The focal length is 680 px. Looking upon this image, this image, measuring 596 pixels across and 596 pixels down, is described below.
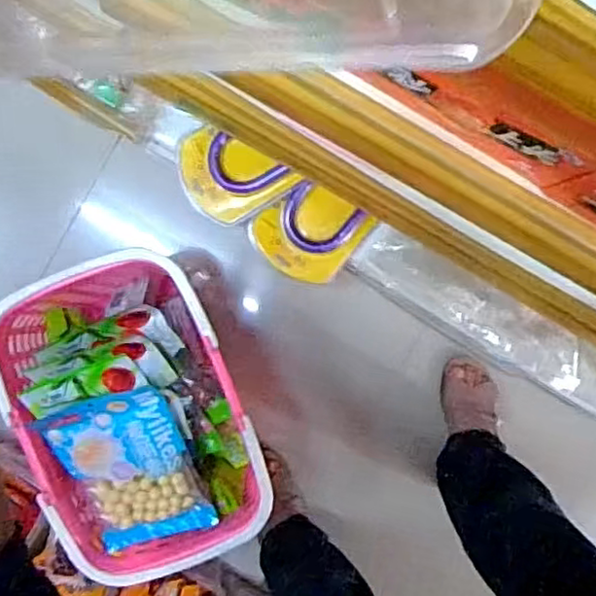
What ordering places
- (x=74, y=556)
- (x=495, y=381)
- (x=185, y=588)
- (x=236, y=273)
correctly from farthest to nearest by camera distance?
(x=236, y=273) → (x=495, y=381) → (x=185, y=588) → (x=74, y=556)

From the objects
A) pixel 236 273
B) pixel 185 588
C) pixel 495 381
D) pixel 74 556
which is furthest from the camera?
pixel 236 273

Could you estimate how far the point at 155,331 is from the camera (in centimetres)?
88.2

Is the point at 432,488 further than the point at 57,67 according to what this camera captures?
Yes

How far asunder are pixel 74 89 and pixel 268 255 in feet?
1.246

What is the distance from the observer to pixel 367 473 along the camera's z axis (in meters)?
1.119

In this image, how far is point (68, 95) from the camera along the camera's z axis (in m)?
1.015

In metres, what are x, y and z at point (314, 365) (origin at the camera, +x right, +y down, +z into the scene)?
(0.029, 0.118, 1.188)

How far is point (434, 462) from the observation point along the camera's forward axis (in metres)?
1.121

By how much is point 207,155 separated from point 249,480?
47.6 cm

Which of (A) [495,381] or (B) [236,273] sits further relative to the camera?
(B) [236,273]

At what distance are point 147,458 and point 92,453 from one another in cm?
7.4

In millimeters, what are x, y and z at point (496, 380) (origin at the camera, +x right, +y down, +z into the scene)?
(324, 136, 1124)

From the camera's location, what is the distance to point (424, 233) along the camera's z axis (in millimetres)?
823

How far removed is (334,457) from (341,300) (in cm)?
27.5

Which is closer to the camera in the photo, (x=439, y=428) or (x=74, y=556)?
(x=74, y=556)

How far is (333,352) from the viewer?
119.0 centimetres

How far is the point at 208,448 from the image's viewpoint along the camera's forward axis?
985 millimetres

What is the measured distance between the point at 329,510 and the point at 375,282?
385 millimetres

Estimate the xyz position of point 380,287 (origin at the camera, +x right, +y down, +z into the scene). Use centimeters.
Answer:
(12.6, -1.6, 104.7)

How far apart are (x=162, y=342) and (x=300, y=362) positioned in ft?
1.194

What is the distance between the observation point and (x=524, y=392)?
1.134 meters

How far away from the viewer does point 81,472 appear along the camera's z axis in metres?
0.930
